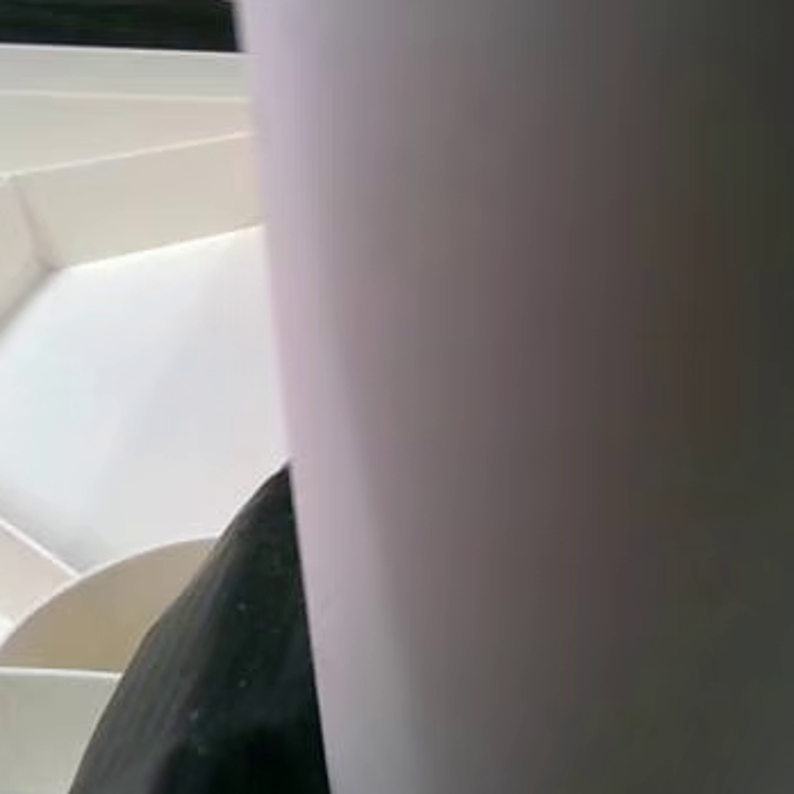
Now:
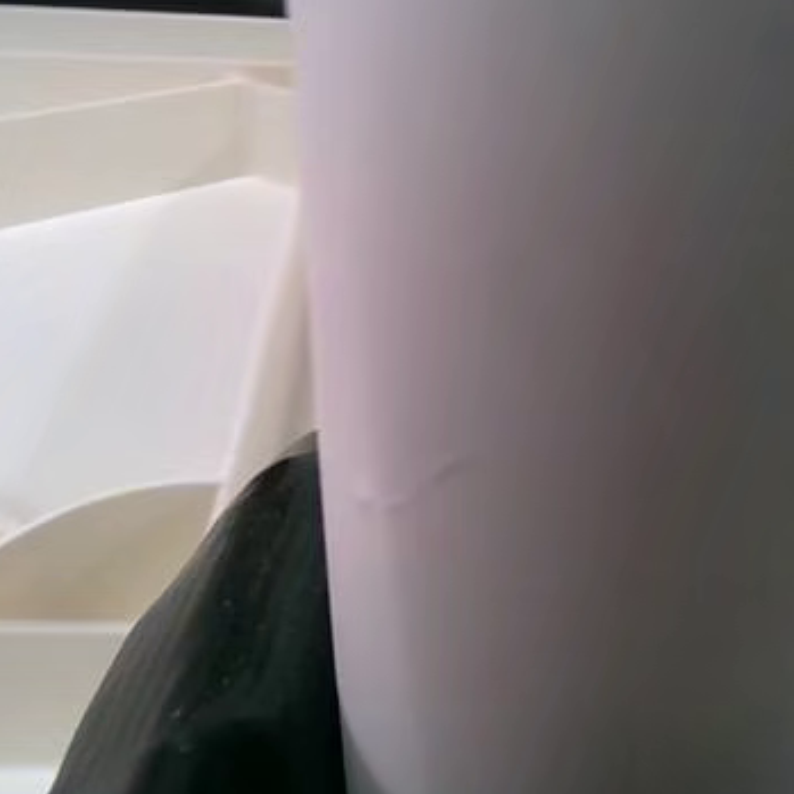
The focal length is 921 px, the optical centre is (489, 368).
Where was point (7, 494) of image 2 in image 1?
[71, 538]
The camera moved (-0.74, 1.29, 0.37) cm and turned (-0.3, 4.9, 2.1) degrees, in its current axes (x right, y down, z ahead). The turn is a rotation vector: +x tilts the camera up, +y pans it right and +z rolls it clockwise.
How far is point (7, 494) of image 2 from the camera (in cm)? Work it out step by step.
In image 1: (71, 538)
Lens distortion: small
Corrected for the turn = (71, 538) rotated by (0.3, -4.9, -2.1) degrees = (-21, 558)
Shift in y = 558 - 494 = 64 px
Pixels from centre = 558 - 368 = 190 px
Depth = (focal length * move down - pixels from centre * move ahead) / shift = (921 * 1.29 - 190 * 0.37) / 64 = (1188.09 - 70.3) / 64 = 1117.79 / 64 = 17.5 cm
